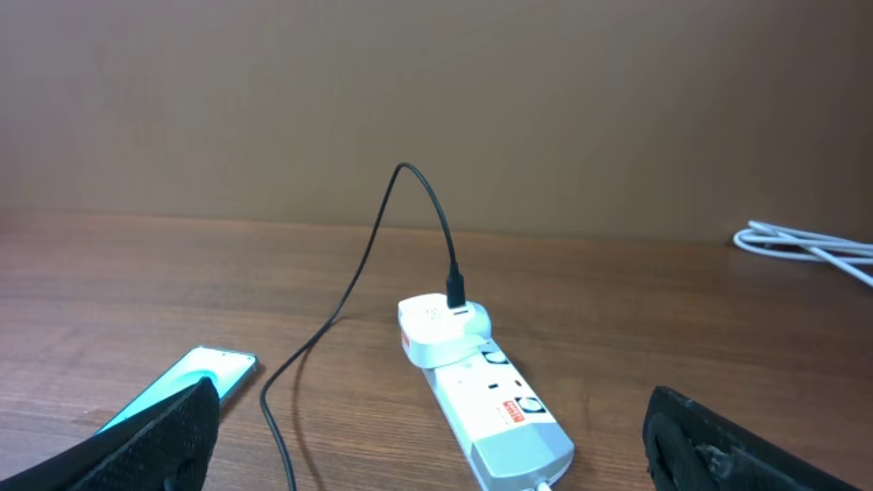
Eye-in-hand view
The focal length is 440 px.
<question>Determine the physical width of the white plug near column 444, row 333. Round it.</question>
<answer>7 cm</answer>
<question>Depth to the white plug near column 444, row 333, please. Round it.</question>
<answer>34 cm</answer>
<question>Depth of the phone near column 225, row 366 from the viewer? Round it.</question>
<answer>37 cm</answer>
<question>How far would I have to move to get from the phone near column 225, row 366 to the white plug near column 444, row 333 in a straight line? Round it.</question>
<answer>19 cm</answer>
